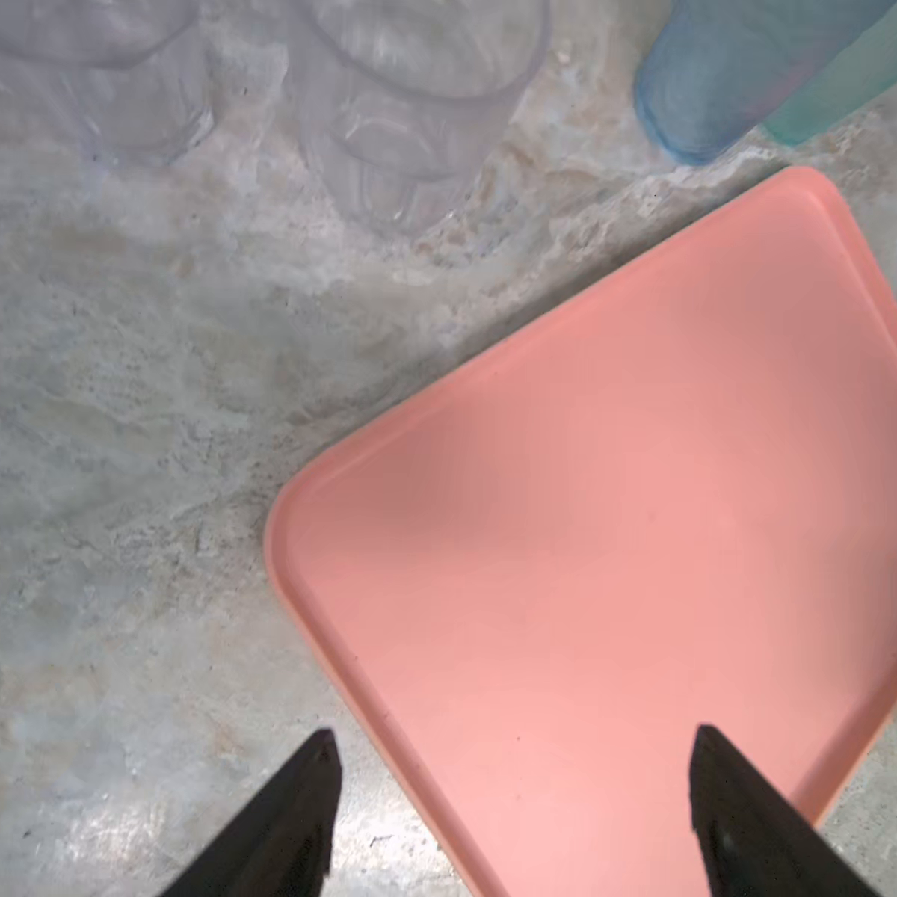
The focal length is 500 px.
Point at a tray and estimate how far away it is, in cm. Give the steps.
Location: (668, 525)
Opposite edges: (520, 331), (821, 818)
Apparent size = √((821 − 520)² + (818 − 331)²) = 573 px
True size ≈ 27.1 cm
Depth = focal length × true size / apparent size = 500 × 27.1 / 573 = 23.6 cm
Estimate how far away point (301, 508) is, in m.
0.197
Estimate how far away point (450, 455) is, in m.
0.218
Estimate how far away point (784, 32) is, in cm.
21.4
